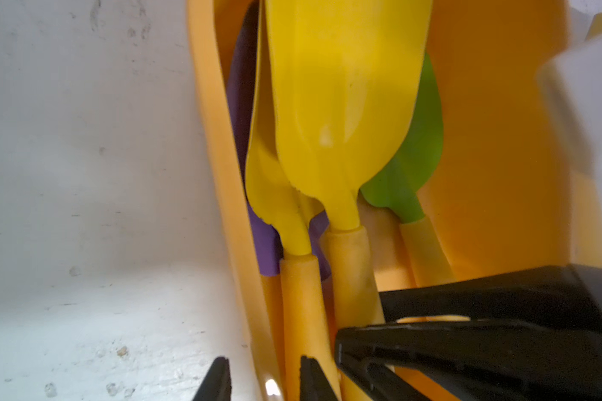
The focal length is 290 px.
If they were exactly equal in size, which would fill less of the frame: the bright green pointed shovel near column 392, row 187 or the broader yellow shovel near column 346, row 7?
the bright green pointed shovel
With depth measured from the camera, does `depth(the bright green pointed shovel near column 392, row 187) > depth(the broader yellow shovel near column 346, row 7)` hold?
yes
